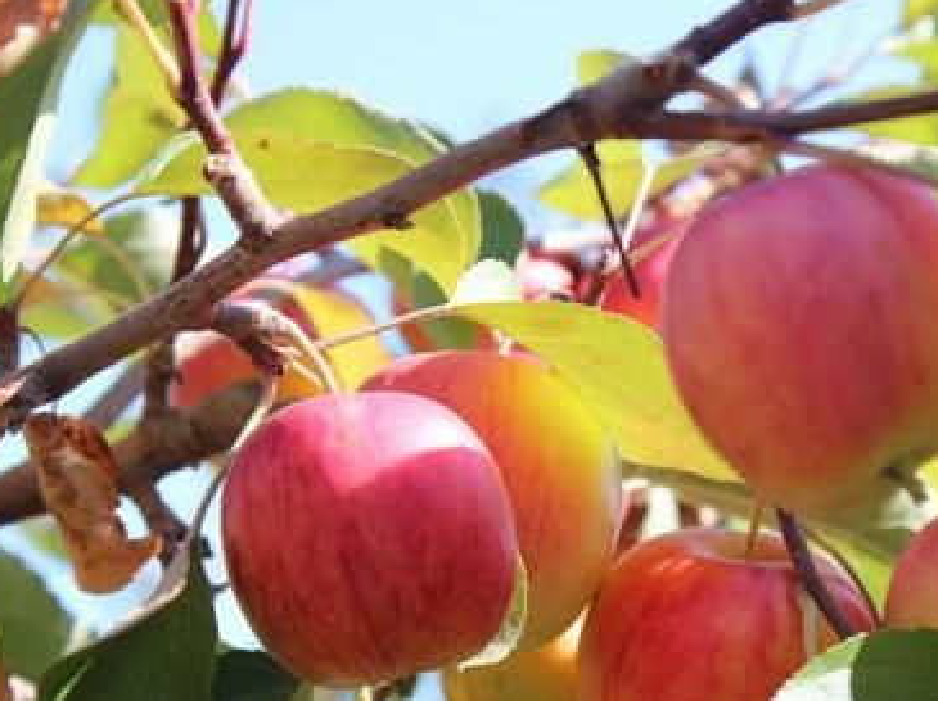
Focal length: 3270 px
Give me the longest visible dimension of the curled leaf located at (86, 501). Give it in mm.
37
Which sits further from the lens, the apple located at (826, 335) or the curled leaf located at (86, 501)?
curled leaf
